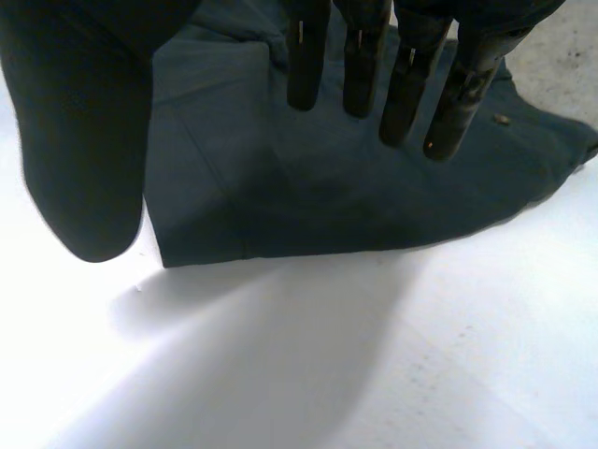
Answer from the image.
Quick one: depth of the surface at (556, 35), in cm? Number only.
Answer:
50.9
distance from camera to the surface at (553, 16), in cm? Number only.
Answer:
50.4
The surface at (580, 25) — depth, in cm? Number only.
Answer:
49.1
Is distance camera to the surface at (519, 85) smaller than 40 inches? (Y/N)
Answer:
Y
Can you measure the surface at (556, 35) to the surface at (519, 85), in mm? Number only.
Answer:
75
